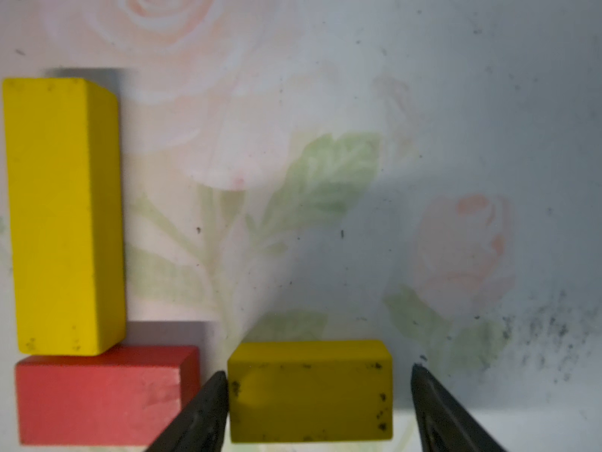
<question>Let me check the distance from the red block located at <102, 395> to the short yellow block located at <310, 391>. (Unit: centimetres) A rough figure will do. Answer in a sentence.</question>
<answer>I get 8 cm.</answer>
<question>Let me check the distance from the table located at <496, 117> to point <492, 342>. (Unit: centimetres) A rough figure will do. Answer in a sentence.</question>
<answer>I get 8 cm.</answer>
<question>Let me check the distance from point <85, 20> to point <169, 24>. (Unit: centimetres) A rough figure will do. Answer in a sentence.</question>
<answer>I get 3 cm.</answer>
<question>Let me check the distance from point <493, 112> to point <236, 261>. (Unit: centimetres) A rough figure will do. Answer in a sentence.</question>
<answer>I get 12 cm.</answer>
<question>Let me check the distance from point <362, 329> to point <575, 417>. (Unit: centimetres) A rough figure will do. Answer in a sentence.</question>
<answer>I get 10 cm.</answer>
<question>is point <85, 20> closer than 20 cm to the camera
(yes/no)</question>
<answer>Yes</answer>
